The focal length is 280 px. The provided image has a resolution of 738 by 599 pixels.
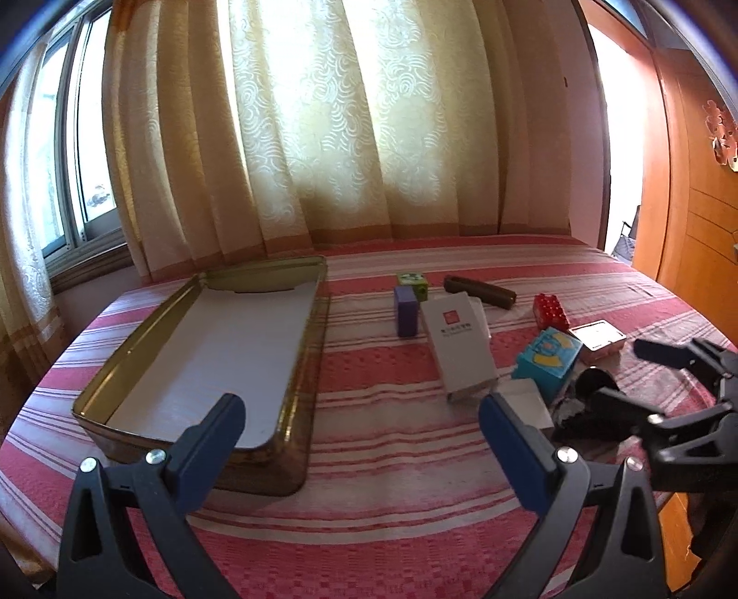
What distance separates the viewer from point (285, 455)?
4.98 inches

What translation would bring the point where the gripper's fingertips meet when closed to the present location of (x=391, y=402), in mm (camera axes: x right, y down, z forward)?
(23, 30, 72)

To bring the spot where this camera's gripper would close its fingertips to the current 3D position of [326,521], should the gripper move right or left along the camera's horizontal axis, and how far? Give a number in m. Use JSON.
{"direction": "left", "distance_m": 0.019}

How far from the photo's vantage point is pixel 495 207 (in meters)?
0.544

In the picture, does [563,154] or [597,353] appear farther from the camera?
[563,154]

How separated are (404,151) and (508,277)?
307mm

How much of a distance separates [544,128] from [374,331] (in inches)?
24.40

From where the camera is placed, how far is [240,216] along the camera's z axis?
481 mm

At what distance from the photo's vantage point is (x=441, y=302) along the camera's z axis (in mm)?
215

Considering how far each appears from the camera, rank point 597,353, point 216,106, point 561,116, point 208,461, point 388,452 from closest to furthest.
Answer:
point 208,461, point 388,452, point 597,353, point 216,106, point 561,116

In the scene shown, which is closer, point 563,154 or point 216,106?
point 216,106

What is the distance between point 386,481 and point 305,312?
218mm

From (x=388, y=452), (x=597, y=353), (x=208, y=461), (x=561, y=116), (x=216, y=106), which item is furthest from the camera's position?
(x=561, y=116)

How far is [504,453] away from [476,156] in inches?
23.16

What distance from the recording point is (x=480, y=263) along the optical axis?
43.4 centimetres

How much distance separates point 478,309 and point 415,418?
5.26 inches

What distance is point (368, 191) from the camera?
0.493 metres

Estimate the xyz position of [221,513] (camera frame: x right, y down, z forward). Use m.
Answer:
(-0.084, 0.120, 0.123)

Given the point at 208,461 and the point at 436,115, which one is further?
the point at 436,115

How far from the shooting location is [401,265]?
44.2 centimetres

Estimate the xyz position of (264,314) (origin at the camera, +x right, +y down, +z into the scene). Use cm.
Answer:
(-11.5, -0.1, 32.5)

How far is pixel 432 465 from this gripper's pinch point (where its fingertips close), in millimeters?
76

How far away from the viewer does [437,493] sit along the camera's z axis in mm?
134

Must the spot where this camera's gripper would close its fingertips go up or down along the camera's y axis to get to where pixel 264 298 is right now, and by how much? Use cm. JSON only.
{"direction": "up", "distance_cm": 5.7}

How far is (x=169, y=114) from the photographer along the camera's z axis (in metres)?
0.330

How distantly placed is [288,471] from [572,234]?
0.904m

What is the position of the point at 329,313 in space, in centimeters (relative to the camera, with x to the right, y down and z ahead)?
(-3.7, -0.2, 32.8)
